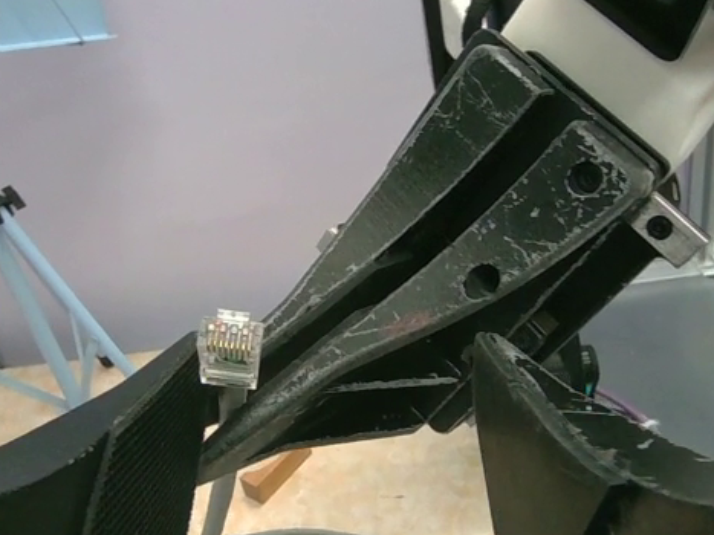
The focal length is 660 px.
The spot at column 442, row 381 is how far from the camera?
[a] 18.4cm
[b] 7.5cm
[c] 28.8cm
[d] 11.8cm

[a] 18.4cm

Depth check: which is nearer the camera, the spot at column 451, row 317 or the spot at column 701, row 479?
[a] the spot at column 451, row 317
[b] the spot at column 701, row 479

[b] the spot at column 701, row 479

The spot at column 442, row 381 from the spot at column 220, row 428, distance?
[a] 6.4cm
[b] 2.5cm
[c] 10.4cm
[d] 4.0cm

[a] 6.4cm

